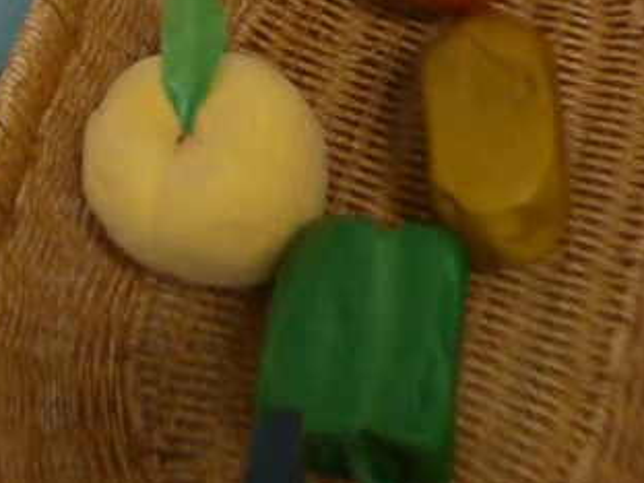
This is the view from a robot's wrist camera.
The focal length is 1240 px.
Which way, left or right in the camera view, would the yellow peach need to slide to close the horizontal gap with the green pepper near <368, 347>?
Right
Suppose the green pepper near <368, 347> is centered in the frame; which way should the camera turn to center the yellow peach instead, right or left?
Left
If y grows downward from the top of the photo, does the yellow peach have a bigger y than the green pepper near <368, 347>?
No
